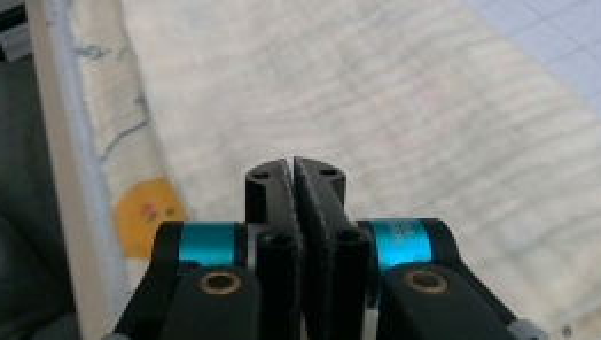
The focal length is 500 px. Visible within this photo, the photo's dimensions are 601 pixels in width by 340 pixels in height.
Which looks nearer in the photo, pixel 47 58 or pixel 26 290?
pixel 47 58

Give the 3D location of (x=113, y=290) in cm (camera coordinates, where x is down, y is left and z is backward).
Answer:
(4.1, 6.4, -16.4)

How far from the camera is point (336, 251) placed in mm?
79

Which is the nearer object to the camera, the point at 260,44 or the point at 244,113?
the point at 244,113

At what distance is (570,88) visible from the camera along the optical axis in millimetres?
190

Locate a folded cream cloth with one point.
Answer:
[393, 81]

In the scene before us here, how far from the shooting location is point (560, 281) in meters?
0.150

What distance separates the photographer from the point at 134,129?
207mm

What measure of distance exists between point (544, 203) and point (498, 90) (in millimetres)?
48

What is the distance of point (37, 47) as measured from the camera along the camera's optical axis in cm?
25.3

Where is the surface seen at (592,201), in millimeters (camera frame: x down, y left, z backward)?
(10, -88, -163)

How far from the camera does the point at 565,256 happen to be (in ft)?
0.506

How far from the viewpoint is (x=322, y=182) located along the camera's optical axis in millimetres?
104

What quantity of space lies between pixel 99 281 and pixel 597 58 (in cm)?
19.6

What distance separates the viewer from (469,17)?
217mm

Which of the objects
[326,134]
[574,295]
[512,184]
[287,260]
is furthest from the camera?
[326,134]

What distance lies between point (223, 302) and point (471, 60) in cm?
16.9

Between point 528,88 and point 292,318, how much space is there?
14.8 cm
